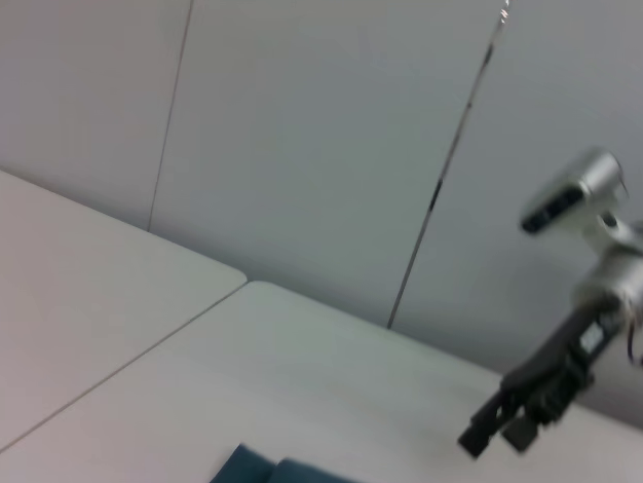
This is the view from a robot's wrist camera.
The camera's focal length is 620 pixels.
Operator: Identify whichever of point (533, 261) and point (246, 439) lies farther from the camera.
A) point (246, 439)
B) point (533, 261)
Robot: B
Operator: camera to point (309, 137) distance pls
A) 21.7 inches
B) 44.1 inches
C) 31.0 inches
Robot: C
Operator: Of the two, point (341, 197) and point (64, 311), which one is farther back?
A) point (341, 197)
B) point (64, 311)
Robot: A
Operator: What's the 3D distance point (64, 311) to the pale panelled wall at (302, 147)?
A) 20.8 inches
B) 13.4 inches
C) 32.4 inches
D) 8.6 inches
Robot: B
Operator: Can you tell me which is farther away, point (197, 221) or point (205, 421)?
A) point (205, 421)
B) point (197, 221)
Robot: B
